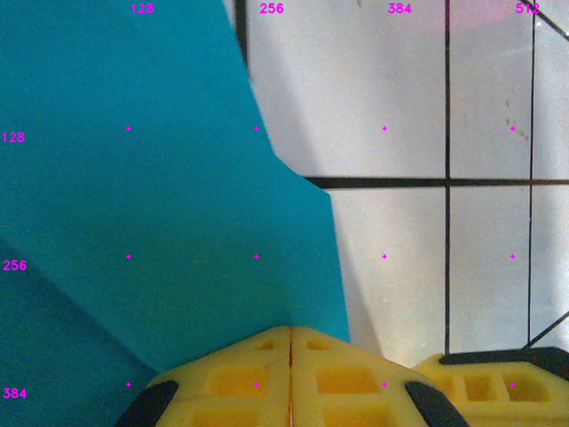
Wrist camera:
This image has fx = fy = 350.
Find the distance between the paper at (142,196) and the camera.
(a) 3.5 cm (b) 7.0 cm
(b)
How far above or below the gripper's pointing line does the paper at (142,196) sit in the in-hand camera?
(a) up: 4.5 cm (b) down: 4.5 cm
(a)
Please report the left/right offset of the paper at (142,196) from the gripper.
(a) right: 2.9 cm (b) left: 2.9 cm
(b)
